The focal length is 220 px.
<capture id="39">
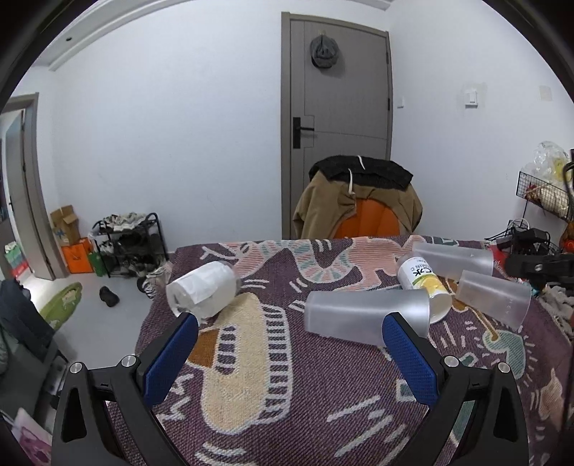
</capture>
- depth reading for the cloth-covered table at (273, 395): 0.201 metres.
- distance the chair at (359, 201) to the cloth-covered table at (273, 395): 0.958 metres.
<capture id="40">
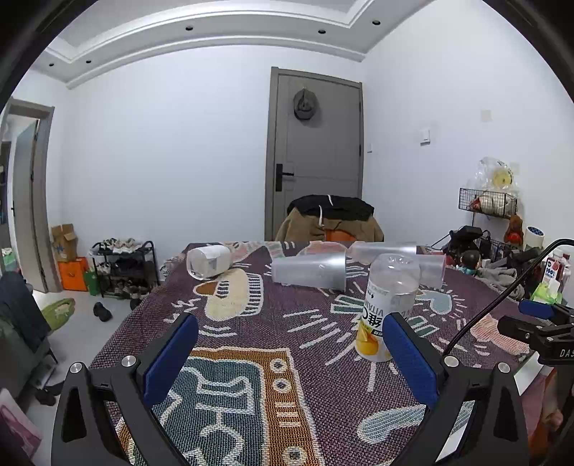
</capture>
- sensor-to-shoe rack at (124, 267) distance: 1.525 metres.
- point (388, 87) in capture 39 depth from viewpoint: 1.276 metres.
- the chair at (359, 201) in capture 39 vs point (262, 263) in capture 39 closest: Point (262, 263) in capture 39.
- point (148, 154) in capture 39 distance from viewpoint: 1.328 metres.
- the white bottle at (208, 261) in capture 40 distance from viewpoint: 0.439 metres.
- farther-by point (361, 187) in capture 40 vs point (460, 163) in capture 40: 1.111 metres.
